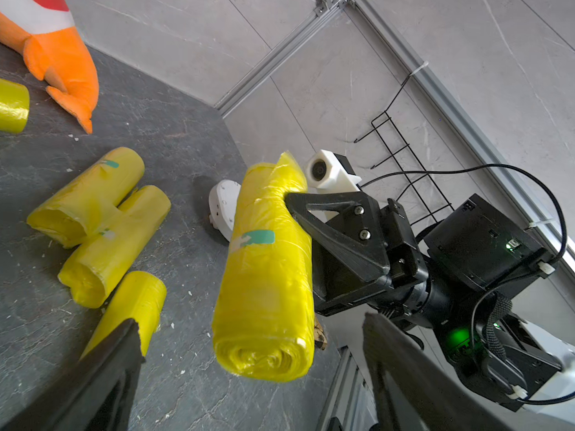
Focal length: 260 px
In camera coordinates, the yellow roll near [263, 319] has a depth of 4.8 inches.
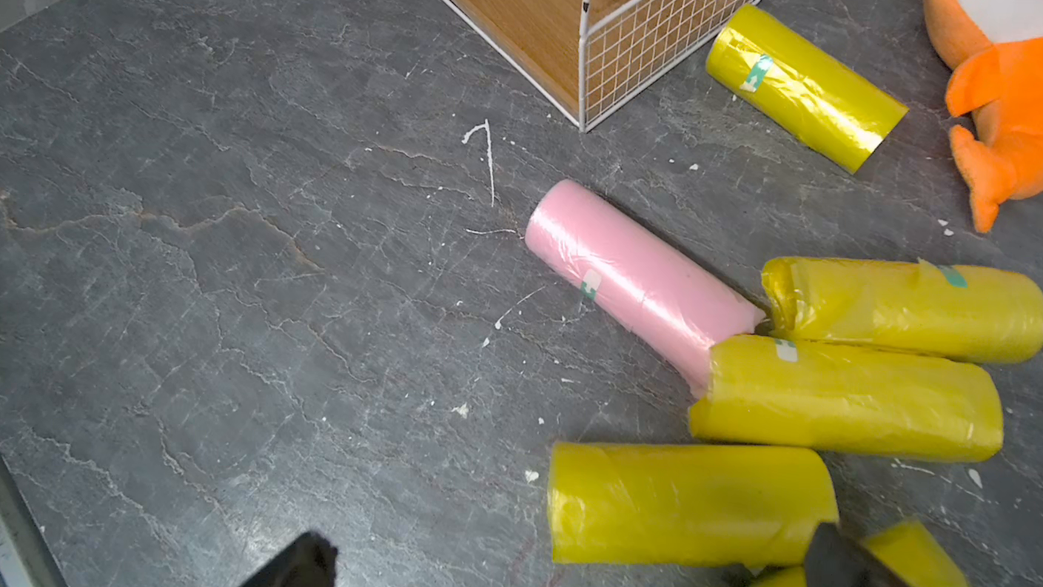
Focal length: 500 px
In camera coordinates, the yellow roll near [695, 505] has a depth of 8.9 inches.
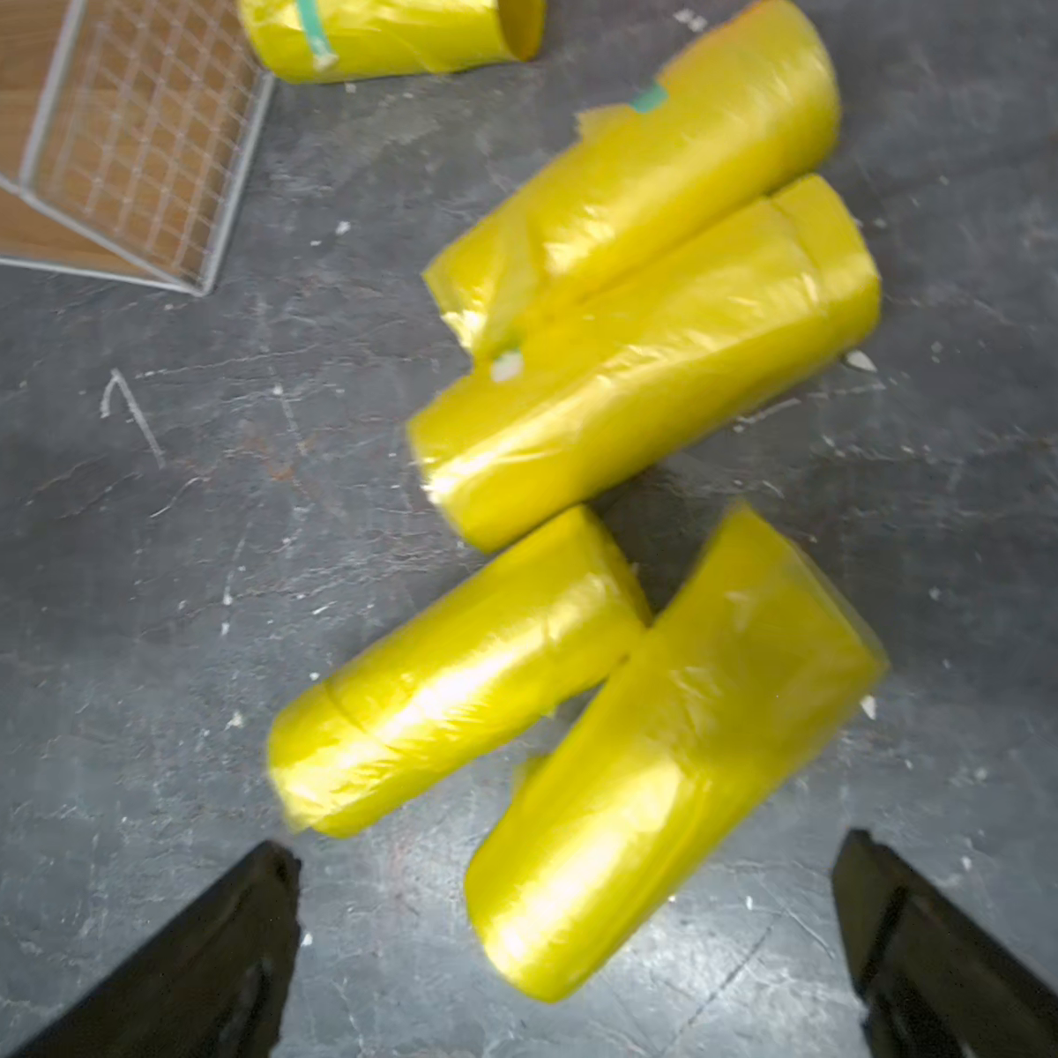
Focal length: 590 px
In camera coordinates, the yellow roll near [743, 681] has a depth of 5.9 inches.
